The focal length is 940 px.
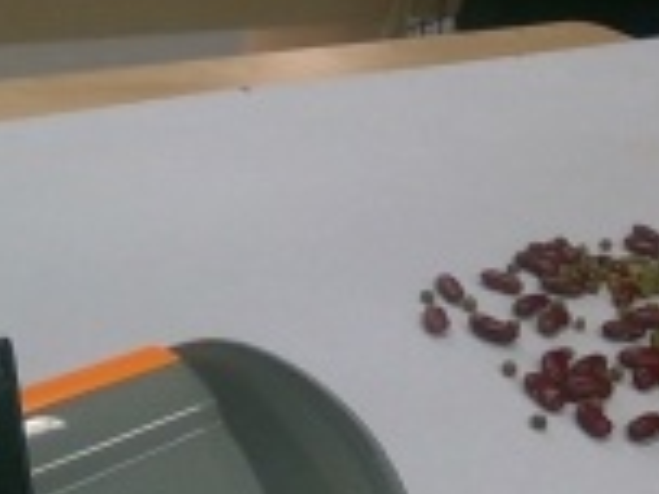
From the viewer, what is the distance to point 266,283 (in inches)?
12.50

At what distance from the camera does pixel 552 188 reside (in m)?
0.417

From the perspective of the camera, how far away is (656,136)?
496mm

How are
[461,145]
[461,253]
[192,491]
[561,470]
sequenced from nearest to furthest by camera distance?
[192,491], [561,470], [461,253], [461,145]

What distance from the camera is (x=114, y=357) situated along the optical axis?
26.5cm

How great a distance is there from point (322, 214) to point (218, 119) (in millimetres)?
99

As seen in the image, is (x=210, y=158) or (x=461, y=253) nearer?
(x=461, y=253)

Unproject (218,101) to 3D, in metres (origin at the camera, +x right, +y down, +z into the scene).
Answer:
(-0.052, -0.068, 0.465)

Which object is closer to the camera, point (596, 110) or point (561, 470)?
point (561, 470)

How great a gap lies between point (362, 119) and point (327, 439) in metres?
0.274

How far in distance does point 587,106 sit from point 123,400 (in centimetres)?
36.5

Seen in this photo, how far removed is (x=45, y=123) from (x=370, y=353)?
20.5 cm

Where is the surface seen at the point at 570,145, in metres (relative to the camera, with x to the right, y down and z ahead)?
(0.120, -0.050, 0.468)

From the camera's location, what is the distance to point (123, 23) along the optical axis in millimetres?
1631

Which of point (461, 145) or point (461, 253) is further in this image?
point (461, 145)

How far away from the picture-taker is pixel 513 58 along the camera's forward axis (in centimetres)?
60.1

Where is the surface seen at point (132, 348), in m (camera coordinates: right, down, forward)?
(-0.057, 0.030, 0.276)

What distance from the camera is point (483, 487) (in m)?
0.237

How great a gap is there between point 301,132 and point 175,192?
8.8 cm

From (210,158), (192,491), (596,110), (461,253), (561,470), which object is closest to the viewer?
(192,491)

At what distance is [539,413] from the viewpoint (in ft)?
0.879

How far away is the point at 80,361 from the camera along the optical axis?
0.268 metres

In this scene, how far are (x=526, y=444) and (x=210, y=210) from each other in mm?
162
